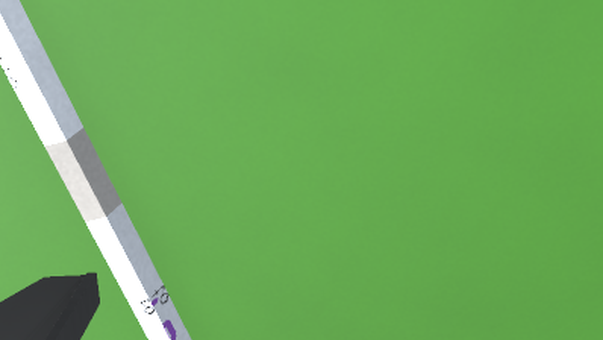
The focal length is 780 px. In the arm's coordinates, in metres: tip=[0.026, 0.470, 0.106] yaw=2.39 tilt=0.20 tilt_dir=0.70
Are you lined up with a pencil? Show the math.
Pencil: at (74, 155)
Going straight down, the gripper lands at: (415, 195)
Gap right in the image ≈ -0.052 m
Gap up in the image ≈ 0.013 m
Image right, in the arm's axes = (cos(yaw), sin(yaw)) = (cos(2.39), sin(2.39)) = (-0.731, 0.683)
Image up, in the arm's axes = (-sin(yaw), cos(yaw)) = (-0.683, -0.731)
Move = gap right * image right + gap up * image up = -0.052 * (-0.731, 0.683) + 0.013 * (-0.683, -0.731) = (0.029, -0.045) m
Goal = tip + move = (0.026, 0.470) + (0.029, -0.045) = (0.055, 0.425) m
Distance to move = sqrt(0.029^2 + (-0.045)^2) = 0.054 m
Lined up (within 0.02 m)? 0.054 >= 0.02, so no
